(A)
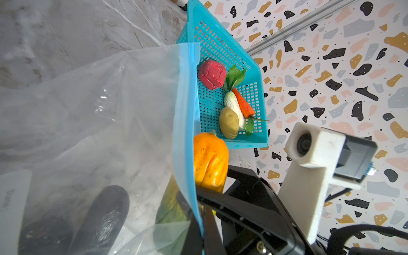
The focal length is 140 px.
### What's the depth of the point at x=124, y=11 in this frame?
0.271 metres.

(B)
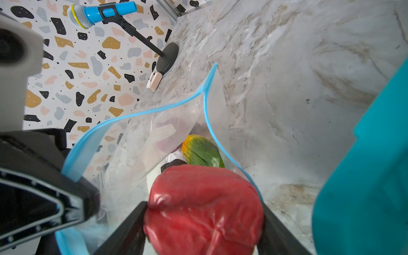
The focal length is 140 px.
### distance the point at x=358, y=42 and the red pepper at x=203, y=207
0.240 metres.

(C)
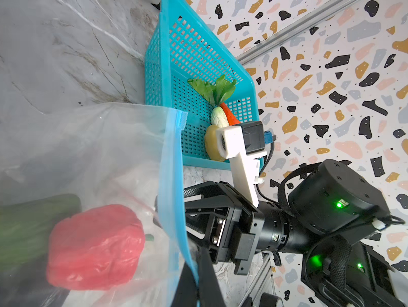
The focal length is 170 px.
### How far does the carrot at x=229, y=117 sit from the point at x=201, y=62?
0.160 metres.

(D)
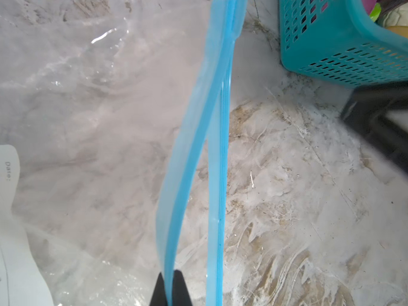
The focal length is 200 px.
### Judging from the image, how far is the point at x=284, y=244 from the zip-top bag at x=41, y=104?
0.305 metres.

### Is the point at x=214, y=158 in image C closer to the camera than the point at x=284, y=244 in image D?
No.

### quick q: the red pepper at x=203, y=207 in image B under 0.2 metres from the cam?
Yes.

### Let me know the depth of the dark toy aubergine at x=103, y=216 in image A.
0.200 metres.

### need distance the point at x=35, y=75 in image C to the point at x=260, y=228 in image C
0.307 metres.

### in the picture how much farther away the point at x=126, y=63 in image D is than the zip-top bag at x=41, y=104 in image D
0.044 metres.

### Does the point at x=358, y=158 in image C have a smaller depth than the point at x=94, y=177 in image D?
No.

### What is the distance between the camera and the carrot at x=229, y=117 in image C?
0.503 metres.

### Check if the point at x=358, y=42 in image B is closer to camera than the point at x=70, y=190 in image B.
No.

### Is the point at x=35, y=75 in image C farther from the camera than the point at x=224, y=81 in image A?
No.

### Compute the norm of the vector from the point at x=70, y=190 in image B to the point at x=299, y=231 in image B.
0.202 metres.

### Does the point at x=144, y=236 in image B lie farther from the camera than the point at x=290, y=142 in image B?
No.

